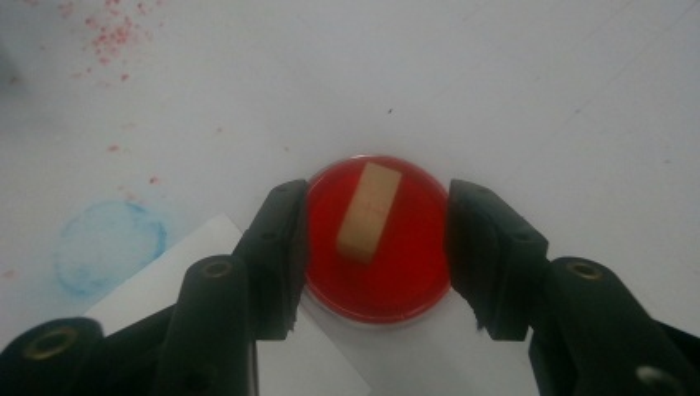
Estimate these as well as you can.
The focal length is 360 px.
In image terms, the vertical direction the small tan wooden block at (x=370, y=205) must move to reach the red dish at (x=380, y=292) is down.
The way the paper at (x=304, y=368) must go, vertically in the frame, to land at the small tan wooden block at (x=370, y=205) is up.
